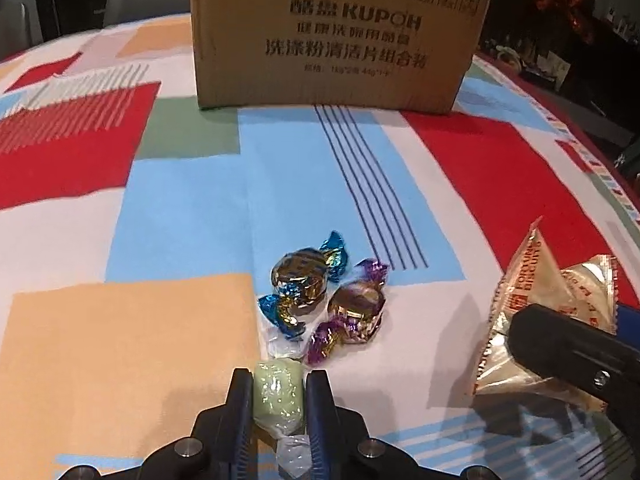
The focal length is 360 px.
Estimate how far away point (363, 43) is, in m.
0.219
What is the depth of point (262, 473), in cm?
11.6
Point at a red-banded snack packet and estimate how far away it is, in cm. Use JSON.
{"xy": [582, 291], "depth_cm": 10.0}
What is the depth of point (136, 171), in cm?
20.7
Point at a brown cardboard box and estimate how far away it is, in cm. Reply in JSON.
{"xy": [298, 18], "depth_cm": 19.8}
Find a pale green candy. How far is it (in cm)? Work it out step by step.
Pixel: (278, 378)
Edge pixels: (278, 358), (278, 438)
Size in the image = 438 - 358 = 80 px
Real size ≈ 2.8 cm
Distance = focal length * real size / size in the image = 360 * 2.8 / 80 = 12.6 cm
